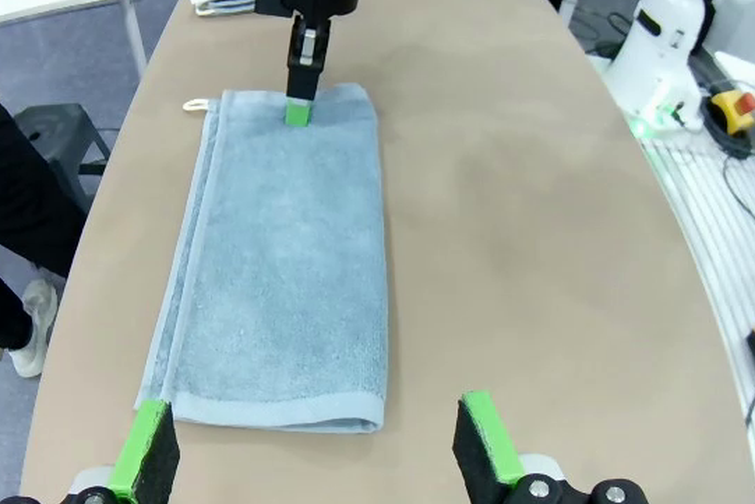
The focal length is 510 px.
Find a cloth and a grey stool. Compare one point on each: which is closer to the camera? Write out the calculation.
Cloth: at (271, 337), depth ≈ 37.2 cm
Grey stool: at (60, 131), depth ≈ 121.5 cm
Compare the depths: 37.2 < 121.5
Closer: cloth
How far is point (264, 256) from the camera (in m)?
0.41
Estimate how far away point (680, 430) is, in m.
0.32
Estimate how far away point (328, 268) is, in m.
0.41
